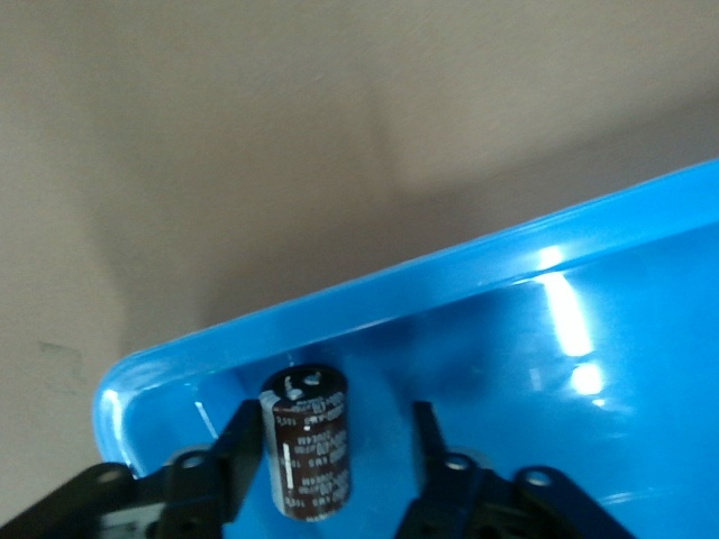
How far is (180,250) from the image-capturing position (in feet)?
0.528

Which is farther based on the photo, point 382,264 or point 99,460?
point 99,460

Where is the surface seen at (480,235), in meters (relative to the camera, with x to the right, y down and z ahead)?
(0.038, -0.013, 0.141)

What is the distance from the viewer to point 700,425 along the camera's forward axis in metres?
0.142

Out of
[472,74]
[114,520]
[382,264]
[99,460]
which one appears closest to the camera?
[114,520]

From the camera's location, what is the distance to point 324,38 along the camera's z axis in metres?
0.132

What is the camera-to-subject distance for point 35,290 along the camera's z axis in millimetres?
177

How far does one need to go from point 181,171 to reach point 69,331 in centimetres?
8.9

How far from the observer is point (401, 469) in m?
0.168

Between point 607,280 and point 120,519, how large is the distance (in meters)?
0.148

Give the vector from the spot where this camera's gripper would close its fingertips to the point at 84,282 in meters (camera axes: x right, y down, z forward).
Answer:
(-0.101, -0.059, 0.008)

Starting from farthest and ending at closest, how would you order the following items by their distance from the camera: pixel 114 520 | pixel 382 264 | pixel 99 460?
1. pixel 99 460
2. pixel 382 264
3. pixel 114 520

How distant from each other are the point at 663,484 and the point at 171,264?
7.62 inches

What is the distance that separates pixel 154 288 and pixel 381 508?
0.126 m

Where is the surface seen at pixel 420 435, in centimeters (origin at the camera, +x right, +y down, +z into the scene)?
(1.8, 5.0, 13.5)

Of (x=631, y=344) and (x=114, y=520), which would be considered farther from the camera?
(x=631, y=344)

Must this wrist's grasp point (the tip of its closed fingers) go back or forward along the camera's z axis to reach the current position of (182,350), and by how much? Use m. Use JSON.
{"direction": "back", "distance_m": 0.032}

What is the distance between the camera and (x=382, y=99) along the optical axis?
13.4 centimetres

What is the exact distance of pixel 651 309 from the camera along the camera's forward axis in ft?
0.439

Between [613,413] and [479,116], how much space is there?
0.109 metres

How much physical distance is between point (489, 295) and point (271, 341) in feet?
0.235

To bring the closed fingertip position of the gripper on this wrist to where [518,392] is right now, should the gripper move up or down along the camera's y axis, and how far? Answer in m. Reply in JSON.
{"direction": "up", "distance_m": 0.021}

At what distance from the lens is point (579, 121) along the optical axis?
0.416 ft

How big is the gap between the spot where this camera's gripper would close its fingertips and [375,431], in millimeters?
15

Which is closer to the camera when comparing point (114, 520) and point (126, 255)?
point (114, 520)

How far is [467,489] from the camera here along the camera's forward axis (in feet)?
0.342

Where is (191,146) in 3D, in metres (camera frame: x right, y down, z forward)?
(-0.059, -0.044, 0.149)
